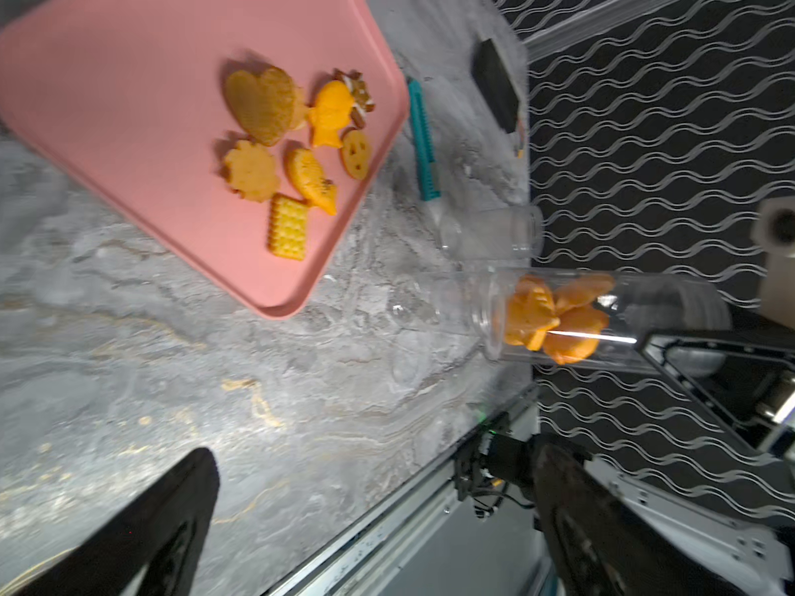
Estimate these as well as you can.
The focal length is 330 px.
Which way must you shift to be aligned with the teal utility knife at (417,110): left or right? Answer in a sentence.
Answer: In the photo, the teal utility knife is found to the right of the gripper.
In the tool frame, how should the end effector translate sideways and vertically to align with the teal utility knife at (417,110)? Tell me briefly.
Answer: Move 4.9 cm right and 7.9 cm up.
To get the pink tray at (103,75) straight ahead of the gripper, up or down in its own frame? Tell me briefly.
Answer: Move the gripper up.
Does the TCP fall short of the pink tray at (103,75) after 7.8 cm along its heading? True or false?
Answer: true
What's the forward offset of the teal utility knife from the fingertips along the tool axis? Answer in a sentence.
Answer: The teal utility knife lies ahead of the gripper tips, along the gripper axis, by 39.9 cm.
